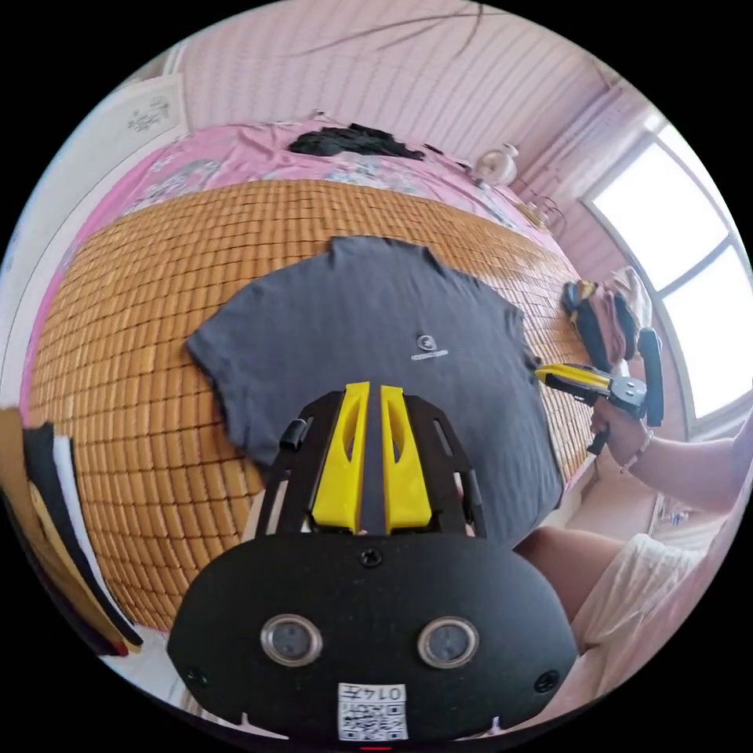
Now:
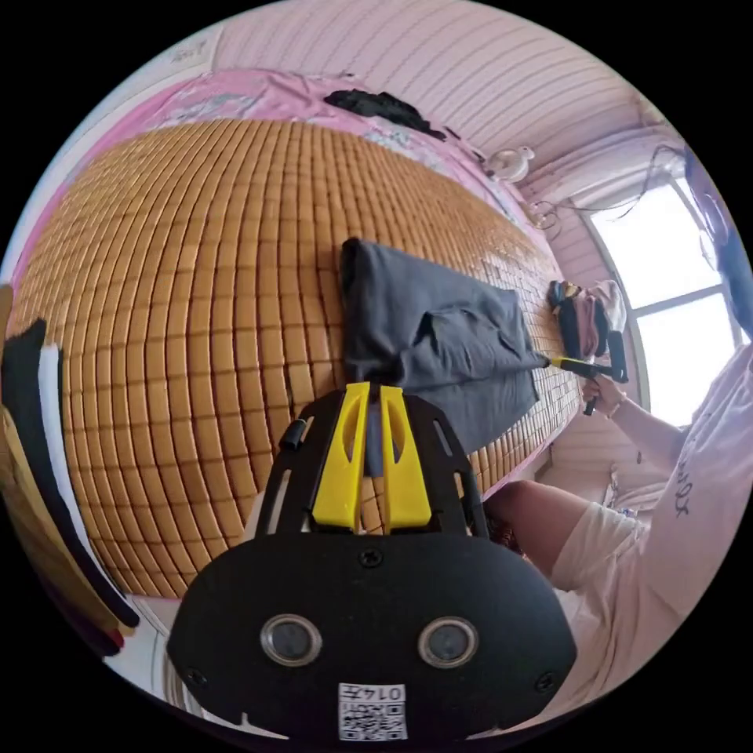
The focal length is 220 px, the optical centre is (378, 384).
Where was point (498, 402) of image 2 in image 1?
[494, 458]
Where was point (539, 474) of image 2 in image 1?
[585, 493]
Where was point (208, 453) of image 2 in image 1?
[175, 528]
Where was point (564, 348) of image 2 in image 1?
[590, 360]
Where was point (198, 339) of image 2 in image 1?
[159, 435]
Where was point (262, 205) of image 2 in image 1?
[205, 293]
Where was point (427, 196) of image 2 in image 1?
[393, 227]
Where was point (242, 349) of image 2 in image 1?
[190, 444]
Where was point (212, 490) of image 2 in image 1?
[182, 556]
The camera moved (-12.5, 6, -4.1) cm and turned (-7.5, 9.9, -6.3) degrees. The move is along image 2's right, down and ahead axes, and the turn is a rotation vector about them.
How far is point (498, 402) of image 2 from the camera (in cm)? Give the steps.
Match in image 1: (494, 458)
Lens distortion: too large to triangulate
Estimated depth ≈ 42.0 cm
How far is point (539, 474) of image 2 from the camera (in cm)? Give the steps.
Match in image 1: (585, 493)
Lens distortion: too large to triangulate
Estimated depth ≈ 182.1 cm
